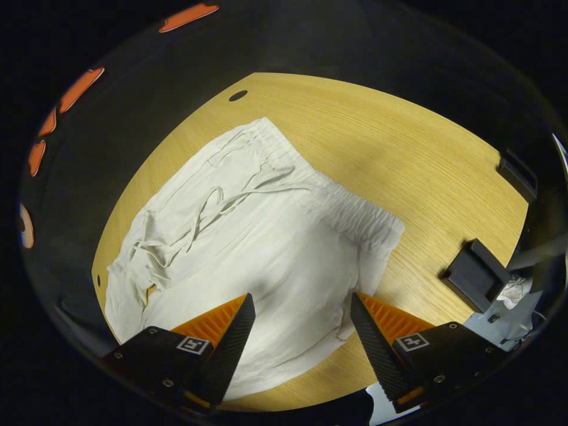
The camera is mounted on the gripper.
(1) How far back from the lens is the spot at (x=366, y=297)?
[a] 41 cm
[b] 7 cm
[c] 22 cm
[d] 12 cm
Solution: d
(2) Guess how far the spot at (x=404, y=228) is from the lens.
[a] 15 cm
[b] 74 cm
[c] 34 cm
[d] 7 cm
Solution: a
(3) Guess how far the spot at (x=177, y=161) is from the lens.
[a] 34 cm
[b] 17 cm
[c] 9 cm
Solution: a
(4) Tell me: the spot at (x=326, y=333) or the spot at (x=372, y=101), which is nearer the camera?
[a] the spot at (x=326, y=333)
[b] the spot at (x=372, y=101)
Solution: a
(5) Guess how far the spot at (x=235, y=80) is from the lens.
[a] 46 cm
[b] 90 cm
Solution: a
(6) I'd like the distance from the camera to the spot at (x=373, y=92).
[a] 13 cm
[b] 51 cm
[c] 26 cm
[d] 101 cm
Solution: c
